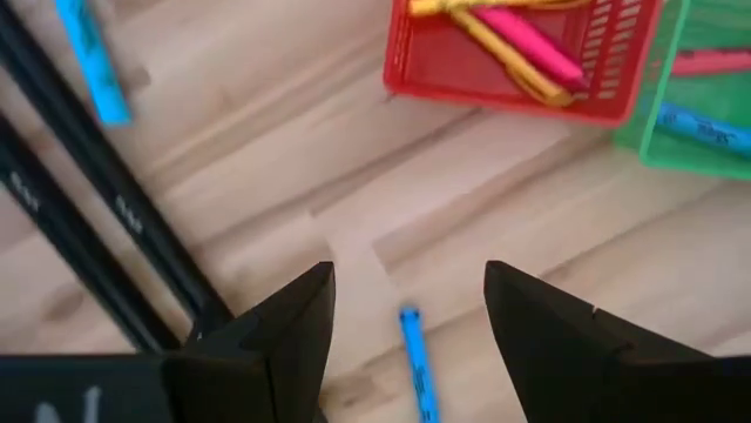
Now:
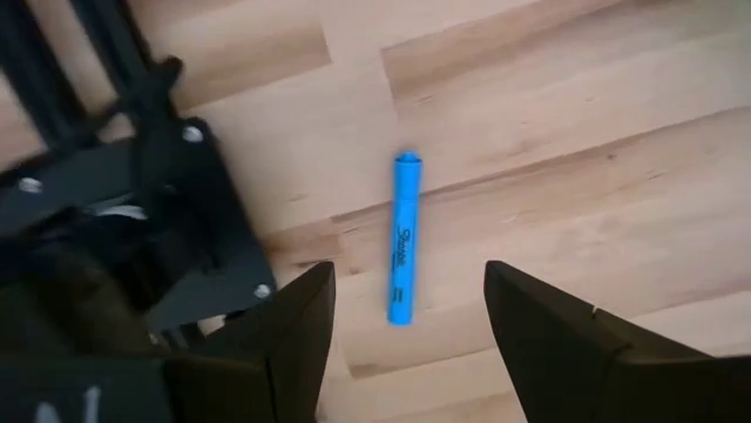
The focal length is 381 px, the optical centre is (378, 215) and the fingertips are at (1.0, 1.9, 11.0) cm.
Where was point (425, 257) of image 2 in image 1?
[441, 379]
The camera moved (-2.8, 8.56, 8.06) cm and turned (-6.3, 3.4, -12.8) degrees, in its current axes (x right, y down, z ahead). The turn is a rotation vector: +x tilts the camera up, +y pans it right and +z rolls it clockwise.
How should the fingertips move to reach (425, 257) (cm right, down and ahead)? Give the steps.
Match in image 1: (441, 379)
Lens distortion: small
Corrected for the turn = (441, 379) rotated by (6.3, -3.4, 12.8) degrees = (385, 338)
Parallax in y = 338 - 257 = 81 px
Pixels from centre = 338 - 215 = 123 px
Depth = (focal length * move down - pixels from centre * move ahead) / parallax = (381 * 8.56 - 123 * 8.06) / 81 = (3261.36 - 991.38) / 81 = 2269.98 / 81 = 28.0 cm
Right of the camera = (x - centre x) * depth / focal length = (425 - 378) * 28.0 / 381 = 3.5 cm
Down from the camera = (y - centre y) * depth / focal length = (257 - 215) * 28.0 / 381 = 3.1 cm
Offset = (right, down, depth) - fingertips = (3.5, 3.1, 28.0) - (1.0, 1.9, 11.0) = (2.5, 1.2, 17.0) cm
Is that point where the fingertips would close? no
